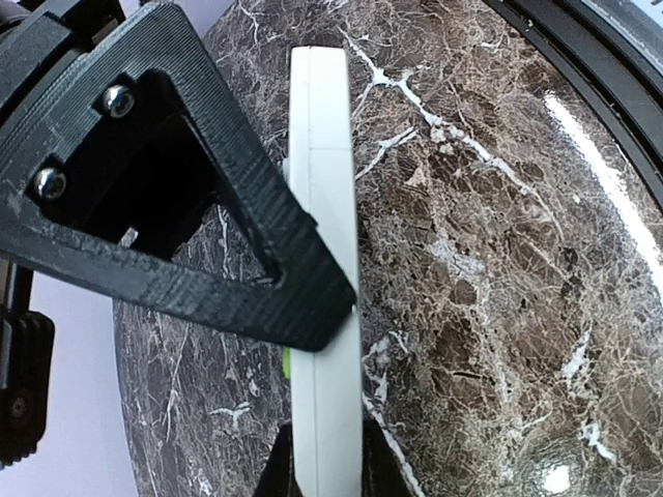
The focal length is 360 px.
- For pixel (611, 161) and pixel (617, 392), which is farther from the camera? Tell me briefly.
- Pixel (611, 161).
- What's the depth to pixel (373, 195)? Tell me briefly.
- Around 0.256 metres.
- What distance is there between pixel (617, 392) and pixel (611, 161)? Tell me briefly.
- Close to 0.128 metres.
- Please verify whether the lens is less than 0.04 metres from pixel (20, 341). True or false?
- false
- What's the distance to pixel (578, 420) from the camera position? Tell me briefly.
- About 0.141 metres from the camera.
